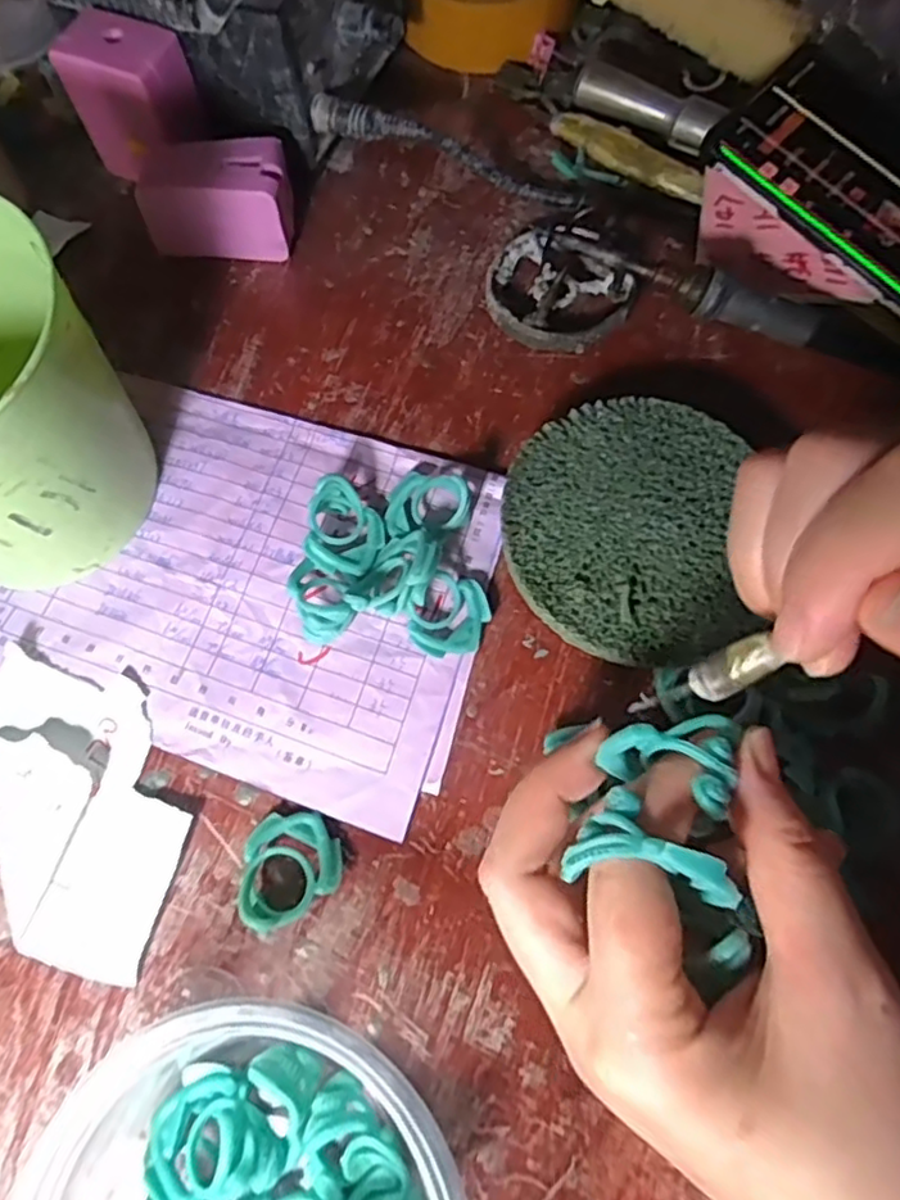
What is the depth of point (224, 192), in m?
0.342
